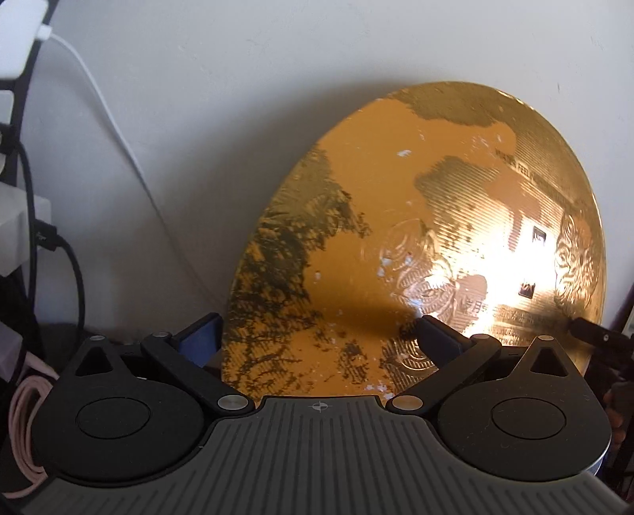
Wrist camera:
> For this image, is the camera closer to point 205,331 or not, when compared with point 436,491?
nope
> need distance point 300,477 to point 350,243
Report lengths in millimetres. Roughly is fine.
86
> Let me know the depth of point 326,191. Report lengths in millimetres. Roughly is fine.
110
